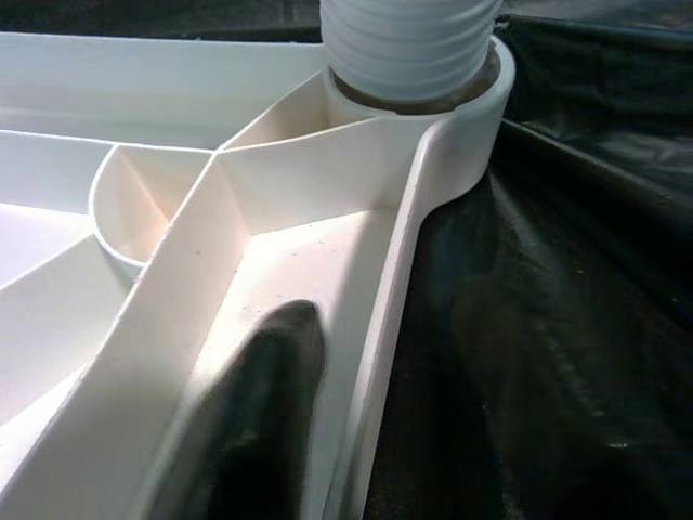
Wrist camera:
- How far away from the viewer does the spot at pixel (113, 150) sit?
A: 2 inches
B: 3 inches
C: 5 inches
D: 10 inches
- C
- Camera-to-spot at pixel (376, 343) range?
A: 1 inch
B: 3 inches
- B
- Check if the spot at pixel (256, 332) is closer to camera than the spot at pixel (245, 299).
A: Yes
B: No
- A
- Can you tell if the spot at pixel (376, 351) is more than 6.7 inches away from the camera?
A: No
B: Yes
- A
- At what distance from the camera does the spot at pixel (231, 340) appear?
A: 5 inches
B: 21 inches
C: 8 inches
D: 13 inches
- A
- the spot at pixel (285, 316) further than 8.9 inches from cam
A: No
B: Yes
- A
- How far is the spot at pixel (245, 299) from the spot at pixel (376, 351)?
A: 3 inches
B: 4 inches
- A
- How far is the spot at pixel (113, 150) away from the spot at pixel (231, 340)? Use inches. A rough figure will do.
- 3 inches
